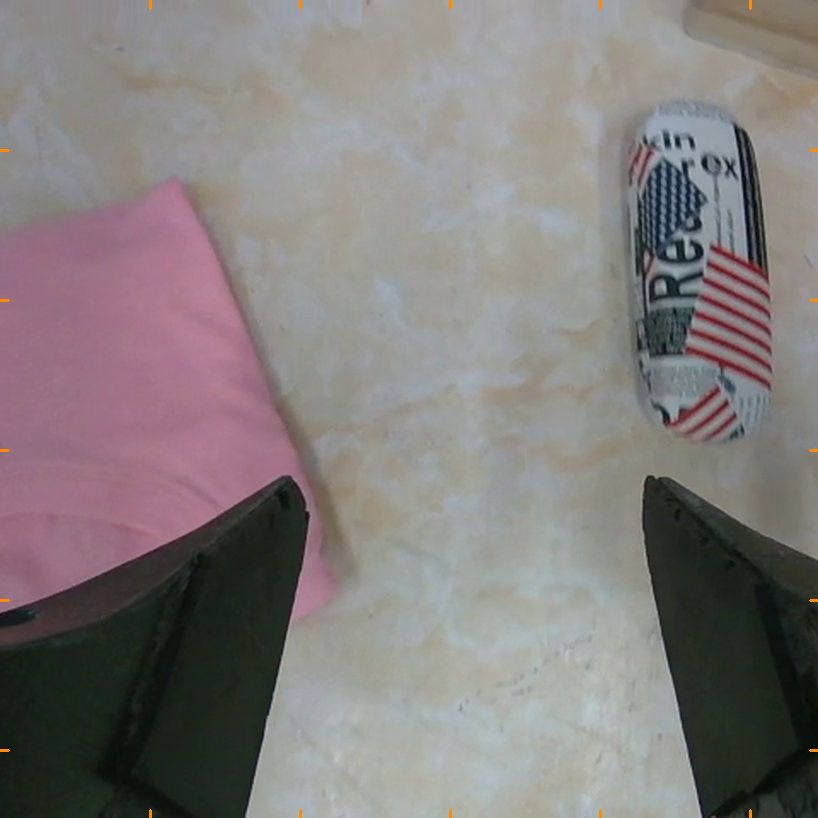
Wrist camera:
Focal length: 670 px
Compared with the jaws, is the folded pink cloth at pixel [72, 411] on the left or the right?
Left.
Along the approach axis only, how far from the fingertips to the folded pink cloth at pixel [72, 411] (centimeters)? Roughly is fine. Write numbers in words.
Nine centimetres.
